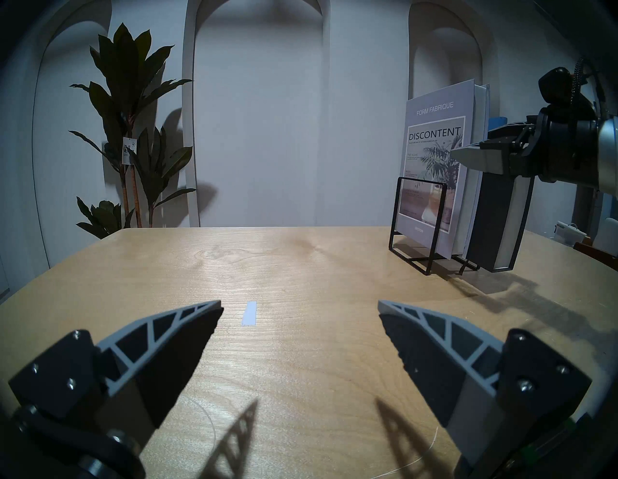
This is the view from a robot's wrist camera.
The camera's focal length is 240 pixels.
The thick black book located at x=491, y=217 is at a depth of 11.8 inches.
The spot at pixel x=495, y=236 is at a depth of 11.7 inches.
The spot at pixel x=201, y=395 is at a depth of 6.2 inches.
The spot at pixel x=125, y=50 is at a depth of 29.6 inches.
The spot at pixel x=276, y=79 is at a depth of 53.2 inches.
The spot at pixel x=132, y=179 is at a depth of 40.9 inches.
